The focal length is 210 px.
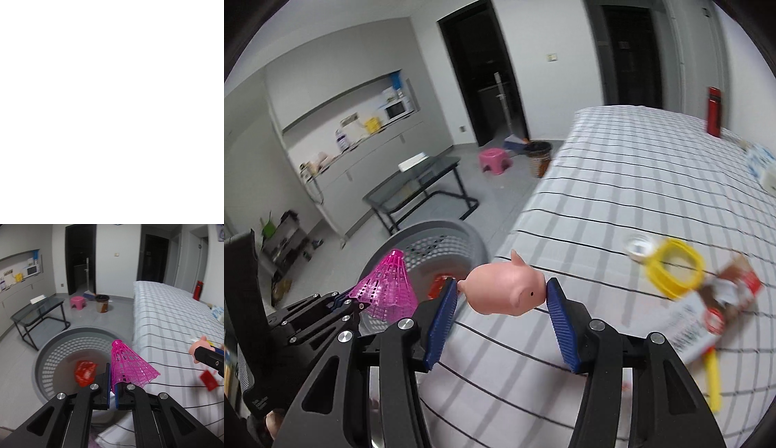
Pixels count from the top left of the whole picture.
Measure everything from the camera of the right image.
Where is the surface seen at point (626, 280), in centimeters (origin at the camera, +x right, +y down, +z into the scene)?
(12.9, 4.7, 18.9)

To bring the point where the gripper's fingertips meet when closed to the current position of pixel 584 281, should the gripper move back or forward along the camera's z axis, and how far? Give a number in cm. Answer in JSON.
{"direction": "forward", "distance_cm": 7.4}

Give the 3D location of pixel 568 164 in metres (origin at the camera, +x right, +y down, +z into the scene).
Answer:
(0.130, -0.138, 0.383)

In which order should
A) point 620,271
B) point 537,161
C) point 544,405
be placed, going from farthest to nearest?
point 537,161
point 620,271
point 544,405

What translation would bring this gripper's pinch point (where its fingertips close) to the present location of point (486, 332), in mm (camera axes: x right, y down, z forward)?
(-16, 57, 61)

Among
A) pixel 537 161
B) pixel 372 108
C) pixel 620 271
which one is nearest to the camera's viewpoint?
pixel 620 271

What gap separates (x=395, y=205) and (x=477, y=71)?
2.489 meters

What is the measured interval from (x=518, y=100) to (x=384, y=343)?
2.548 meters

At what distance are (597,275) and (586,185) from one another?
176 mm

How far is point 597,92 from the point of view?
1.577m

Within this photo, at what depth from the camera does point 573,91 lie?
66.81 inches

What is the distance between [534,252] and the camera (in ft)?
0.815

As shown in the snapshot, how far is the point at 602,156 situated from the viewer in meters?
0.383

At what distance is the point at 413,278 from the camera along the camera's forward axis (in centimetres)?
44.5

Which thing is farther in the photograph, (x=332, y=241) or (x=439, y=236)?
(x=332, y=241)

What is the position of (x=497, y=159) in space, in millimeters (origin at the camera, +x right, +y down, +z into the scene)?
(-43, -729, 1939)

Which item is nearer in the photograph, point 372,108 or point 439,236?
point 439,236

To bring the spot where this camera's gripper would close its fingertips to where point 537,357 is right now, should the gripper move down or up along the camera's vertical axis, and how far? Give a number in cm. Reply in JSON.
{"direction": "down", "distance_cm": 7.0}

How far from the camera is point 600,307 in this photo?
7.00 inches

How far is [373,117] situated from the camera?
196.2cm

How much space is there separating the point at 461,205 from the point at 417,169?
0.490 m

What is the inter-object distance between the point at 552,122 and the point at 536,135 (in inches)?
10.97

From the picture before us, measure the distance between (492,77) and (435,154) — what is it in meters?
1.468

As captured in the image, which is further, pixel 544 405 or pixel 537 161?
pixel 537 161

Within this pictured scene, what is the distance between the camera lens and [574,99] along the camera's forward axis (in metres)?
1.763

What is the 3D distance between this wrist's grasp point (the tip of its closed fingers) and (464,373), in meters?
0.103

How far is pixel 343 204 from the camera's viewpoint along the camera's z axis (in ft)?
5.918
